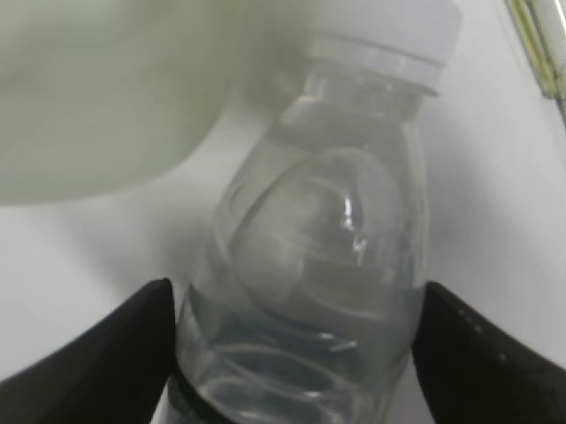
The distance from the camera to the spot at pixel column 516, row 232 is 5.8in.
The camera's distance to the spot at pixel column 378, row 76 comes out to 5.2in.
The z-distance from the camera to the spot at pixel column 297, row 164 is 5.4in.
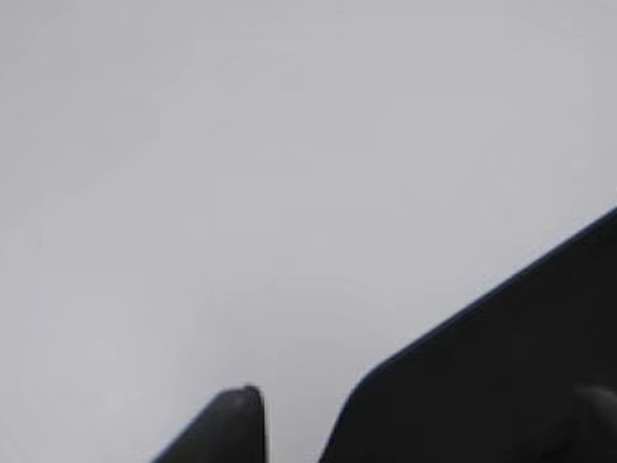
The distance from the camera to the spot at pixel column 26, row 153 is 16.2in.
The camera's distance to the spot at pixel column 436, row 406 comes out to 41.1in.
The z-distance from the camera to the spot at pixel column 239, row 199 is 15.9in.
